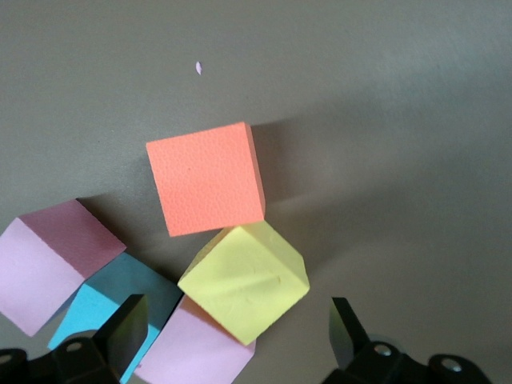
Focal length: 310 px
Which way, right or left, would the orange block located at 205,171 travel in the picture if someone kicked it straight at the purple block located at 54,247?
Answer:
left
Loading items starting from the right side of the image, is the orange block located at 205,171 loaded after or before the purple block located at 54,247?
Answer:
before
